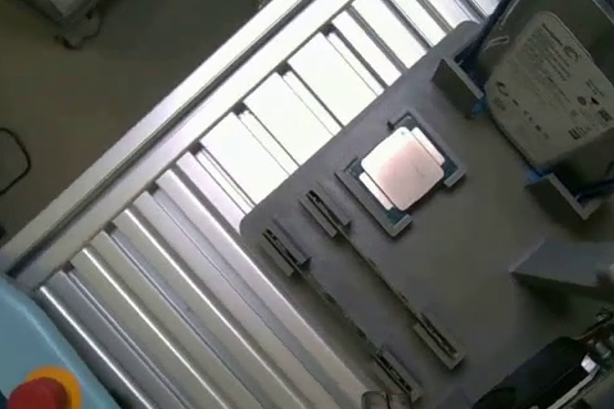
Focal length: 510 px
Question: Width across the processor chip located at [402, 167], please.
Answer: My estimate is 4.9 cm.

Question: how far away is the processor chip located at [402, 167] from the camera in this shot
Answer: I'd say 31.6 cm.

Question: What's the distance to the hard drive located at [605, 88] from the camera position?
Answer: Estimated at 21.3 cm.

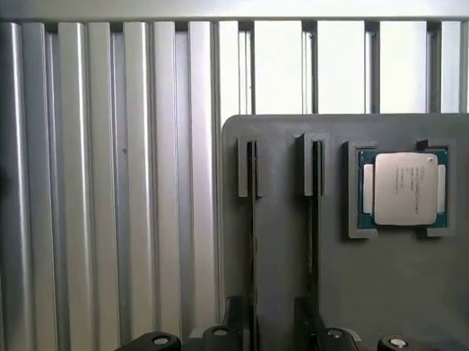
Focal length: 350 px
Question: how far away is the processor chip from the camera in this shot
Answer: I'd say 20.3 cm.

